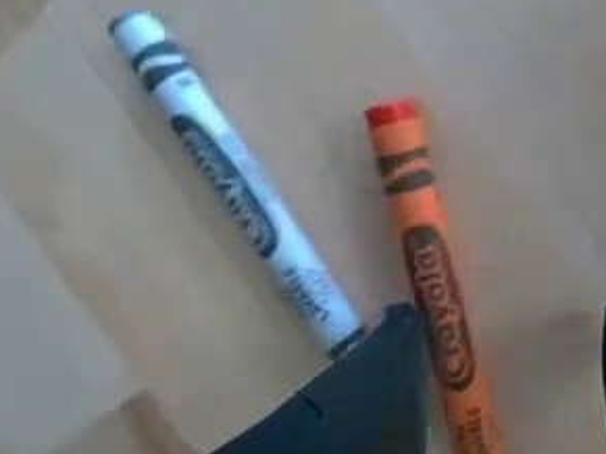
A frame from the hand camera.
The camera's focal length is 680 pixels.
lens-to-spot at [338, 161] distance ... 12.1 cm
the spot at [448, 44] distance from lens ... 10.8 cm
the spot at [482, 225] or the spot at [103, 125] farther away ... the spot at [103, 125]
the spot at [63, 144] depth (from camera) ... 14.6 cm
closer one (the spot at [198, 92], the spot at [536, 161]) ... the spot at [536, 161]
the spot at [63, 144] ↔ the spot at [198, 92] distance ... 3.5 cm
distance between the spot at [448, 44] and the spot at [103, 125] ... 7.0 cm
